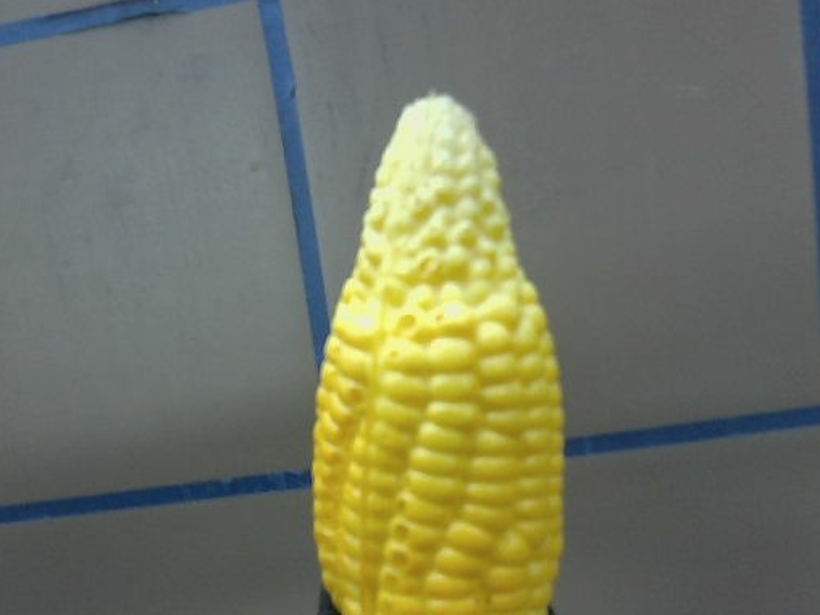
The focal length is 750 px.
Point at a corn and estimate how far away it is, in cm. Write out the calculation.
Position in the image: (439, 430)
Opposite edges: (317, 418), (562, 418)
Span in the image = 562 - 317 = 245 px
Real span ≈ 4.0 cm
Distance = focal length · real span / span in the image = 750 · 4.0 / 245 = 12.2 cm
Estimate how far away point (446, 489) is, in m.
0.115
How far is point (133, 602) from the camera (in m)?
0.396
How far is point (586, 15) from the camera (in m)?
0.339
